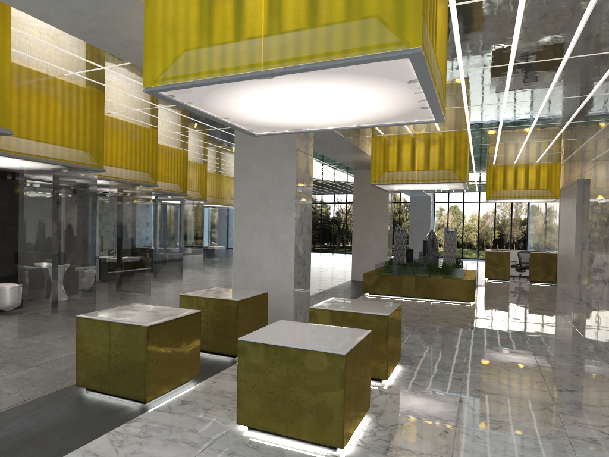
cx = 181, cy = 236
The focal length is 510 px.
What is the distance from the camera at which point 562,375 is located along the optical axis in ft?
29.4

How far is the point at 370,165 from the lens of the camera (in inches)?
892

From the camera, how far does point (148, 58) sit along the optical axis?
240 inches

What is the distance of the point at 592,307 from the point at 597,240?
2.34m

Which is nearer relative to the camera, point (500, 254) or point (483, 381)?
point (483, 381)

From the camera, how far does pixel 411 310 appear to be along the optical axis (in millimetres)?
15867

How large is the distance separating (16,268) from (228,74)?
35.4ft

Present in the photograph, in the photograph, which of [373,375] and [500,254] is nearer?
[373,375]

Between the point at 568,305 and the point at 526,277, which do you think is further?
the point at 526,277

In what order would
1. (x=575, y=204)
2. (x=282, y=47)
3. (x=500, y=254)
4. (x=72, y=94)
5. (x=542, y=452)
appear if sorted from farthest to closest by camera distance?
(x=500, y=254)
(x=575, y=204)
(x=72, y=94)
(x=542, y=452)
(x=282, y=47)

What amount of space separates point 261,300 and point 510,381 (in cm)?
447

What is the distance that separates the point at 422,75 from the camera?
5275 millimetres

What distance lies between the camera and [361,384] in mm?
6362

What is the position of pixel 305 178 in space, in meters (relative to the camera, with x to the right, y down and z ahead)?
(3.12, -1.45, 12.67)

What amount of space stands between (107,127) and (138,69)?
4.77 meters

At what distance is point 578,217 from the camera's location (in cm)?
1932

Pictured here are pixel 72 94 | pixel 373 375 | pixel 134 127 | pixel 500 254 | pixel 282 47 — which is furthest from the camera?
pixel 500 254

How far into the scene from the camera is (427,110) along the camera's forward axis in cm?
691

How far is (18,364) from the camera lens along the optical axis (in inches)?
354

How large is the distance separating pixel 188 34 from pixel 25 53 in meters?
5.55

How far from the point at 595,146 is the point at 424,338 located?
11616mm

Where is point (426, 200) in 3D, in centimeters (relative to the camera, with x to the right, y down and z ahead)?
(2095, -307, 4329)

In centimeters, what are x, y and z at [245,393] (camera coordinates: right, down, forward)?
(78, 190, 615)
